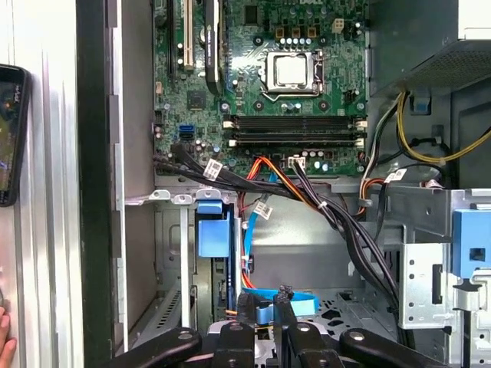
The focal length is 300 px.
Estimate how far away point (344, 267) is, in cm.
37.4
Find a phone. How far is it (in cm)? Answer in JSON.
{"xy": [8, 129], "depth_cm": 35.4}
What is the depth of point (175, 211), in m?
0.367
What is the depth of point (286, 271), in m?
0.373
